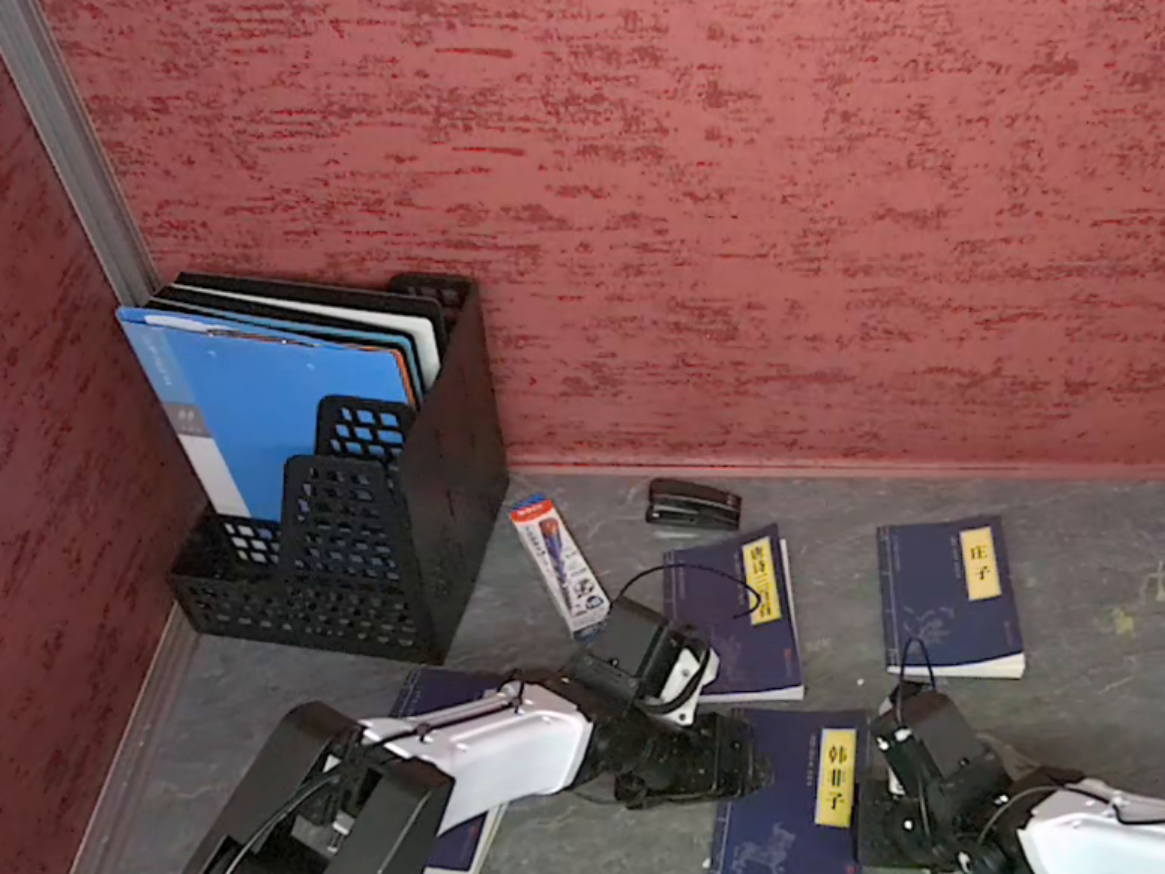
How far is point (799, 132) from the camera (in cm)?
93.9
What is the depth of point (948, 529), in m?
1.18
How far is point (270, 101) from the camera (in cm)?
93.0
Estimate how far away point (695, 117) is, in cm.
93.1
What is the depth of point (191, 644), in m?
1.10
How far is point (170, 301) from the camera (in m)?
0.93
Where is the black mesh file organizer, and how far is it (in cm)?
(383, 482), 86.7 cm
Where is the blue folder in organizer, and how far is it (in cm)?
(252, 407), 92.7 cm
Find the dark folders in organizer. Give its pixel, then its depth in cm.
(413, 323), 91.7 cm
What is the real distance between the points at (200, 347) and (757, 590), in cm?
55.1
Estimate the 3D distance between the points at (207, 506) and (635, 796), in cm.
52.8
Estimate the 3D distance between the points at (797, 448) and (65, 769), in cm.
79.7
